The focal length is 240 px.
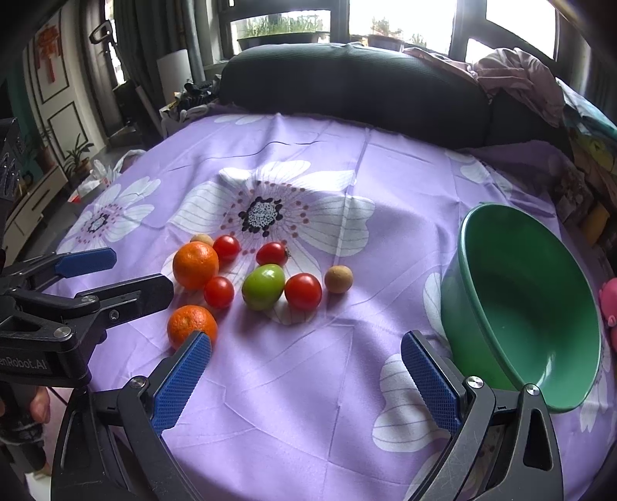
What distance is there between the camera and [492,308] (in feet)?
0.622

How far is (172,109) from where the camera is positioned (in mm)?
553

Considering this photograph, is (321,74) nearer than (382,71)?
No

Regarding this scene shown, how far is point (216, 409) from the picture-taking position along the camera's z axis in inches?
5.38

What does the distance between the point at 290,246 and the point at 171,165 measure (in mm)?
321

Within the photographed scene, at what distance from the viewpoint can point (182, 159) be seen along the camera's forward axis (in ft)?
1.244

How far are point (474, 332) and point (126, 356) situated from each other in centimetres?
25.3

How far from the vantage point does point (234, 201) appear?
26.7 cm

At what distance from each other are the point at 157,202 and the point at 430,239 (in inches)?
14.49

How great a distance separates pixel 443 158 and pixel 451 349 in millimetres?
387

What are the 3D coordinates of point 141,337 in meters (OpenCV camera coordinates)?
(-0.142, 0.063, 0.161)

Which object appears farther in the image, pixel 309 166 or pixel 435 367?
pixel 309 166

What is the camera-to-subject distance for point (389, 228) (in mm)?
231

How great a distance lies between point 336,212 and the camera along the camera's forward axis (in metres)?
0.244

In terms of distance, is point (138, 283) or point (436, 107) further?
point (436, 107)

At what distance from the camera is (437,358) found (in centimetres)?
8.1

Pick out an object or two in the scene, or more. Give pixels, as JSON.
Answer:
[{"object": "green bowl", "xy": [528, 308]}, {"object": "windows", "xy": [401, 19]}]

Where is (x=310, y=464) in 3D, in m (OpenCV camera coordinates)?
(0.002, 0.126, 0.110)
